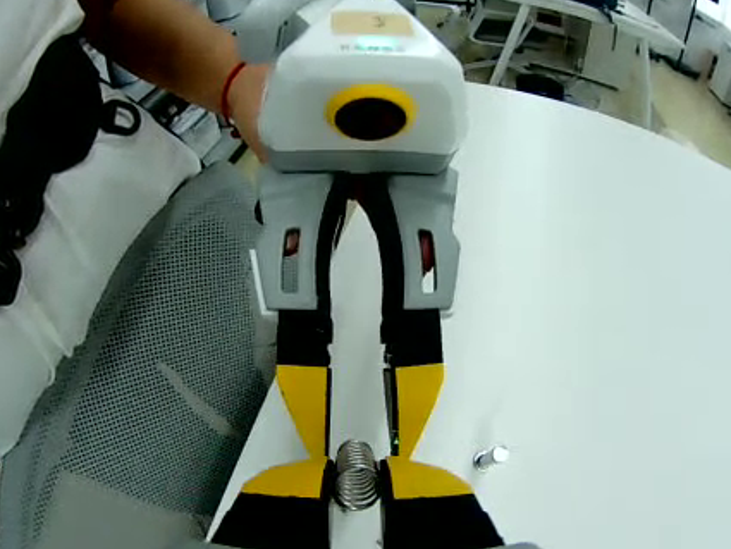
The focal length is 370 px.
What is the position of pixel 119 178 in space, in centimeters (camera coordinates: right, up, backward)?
(-16.4, 6.7, -19.7)

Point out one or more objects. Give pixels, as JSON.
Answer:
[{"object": "mesh chair", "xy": [129, 434]}]

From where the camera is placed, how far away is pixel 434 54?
3.65 inches

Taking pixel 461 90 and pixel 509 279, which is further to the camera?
pixel 509 279

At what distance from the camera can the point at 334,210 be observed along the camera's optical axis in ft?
0.520

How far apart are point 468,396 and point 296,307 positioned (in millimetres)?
214

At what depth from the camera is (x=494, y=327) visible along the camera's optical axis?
0.331m

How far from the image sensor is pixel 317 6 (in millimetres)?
101

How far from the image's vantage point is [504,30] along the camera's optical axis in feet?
5.640

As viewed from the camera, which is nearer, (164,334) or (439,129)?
(439,129)

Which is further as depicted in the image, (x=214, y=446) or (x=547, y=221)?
(x=547, y=221)

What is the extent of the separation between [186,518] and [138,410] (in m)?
0.120

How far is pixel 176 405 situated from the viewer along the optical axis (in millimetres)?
280

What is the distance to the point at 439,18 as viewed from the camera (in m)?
2.304

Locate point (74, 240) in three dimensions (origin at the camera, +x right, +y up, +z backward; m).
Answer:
(-0.168, 0.022, -0.161)

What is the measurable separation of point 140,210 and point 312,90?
195mm

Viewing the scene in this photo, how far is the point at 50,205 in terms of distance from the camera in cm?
14.3

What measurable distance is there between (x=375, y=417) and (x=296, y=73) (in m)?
0.272
